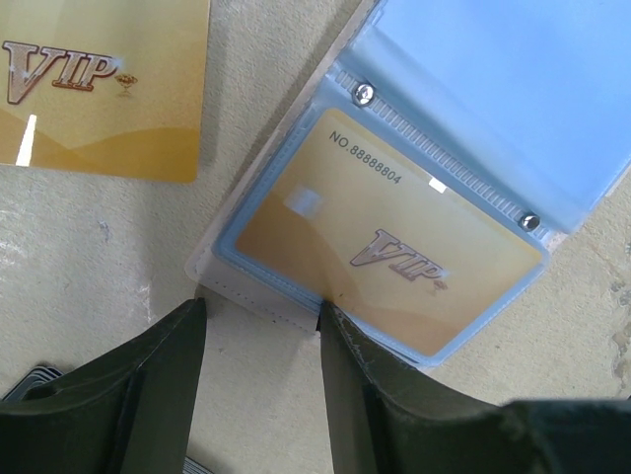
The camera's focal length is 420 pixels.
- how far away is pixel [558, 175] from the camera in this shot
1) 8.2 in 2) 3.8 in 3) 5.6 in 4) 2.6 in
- 3
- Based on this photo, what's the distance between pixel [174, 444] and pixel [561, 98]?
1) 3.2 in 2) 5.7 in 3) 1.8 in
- 2
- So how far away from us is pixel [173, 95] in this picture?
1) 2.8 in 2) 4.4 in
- 2
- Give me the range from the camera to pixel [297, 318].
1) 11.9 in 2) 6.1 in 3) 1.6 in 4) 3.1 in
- 2
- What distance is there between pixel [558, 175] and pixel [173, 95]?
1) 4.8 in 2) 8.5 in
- 1
